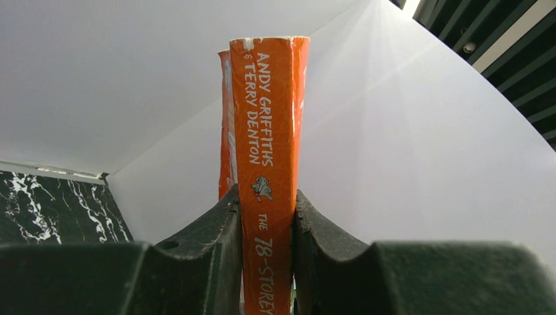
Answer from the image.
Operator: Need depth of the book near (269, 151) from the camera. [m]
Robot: 0.102 meters.
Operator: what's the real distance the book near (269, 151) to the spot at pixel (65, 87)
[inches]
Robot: 23.3 inches.
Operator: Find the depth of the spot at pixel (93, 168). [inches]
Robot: 30.6 inches.
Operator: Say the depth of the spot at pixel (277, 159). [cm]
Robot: 10.3 centimeters.
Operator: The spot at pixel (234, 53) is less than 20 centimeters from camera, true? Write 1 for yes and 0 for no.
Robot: 1
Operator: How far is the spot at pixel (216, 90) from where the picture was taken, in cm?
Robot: 81.9 centimeters.
